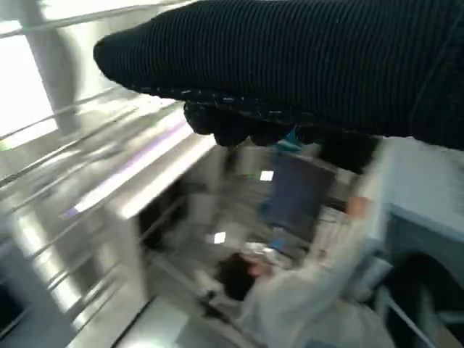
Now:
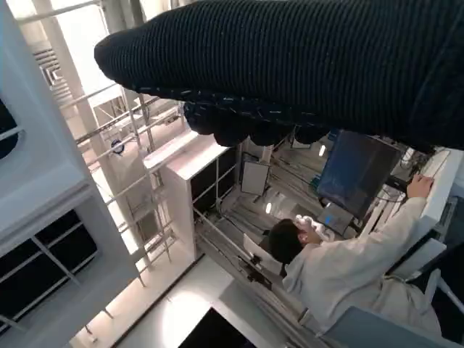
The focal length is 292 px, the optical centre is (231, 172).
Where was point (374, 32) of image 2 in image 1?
on the gripper
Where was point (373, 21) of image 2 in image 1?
on the gripper
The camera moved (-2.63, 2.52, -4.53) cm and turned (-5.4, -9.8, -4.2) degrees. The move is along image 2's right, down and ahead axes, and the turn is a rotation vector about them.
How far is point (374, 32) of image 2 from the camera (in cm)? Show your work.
In image 1: it moves with the camera, so can't triangulate
Estimated depth: about 5.5 cm
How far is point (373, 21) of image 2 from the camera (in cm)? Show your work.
In image 1: it moves with the camera, so can't triangulate
Estimated depth: about 5.4 cm
